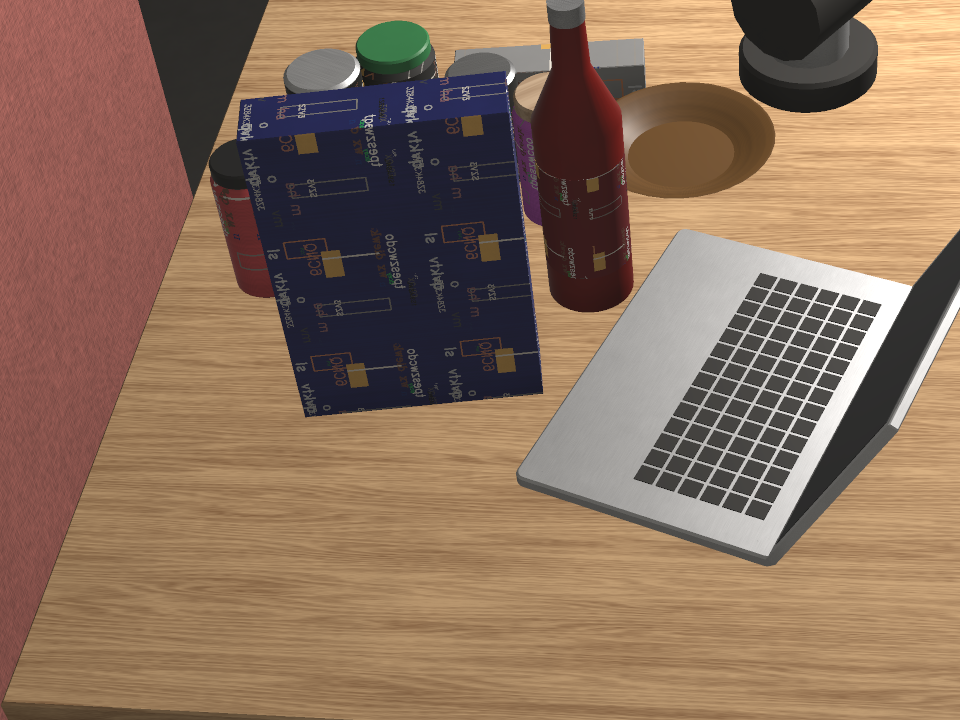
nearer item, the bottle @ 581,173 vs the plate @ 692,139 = The bottle
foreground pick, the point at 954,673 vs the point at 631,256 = The point at 954,673
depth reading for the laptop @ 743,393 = 1.55 metres
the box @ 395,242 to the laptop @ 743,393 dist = 0.32 metres
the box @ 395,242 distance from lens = 1.47 metres
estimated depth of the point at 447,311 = 1.52 metres
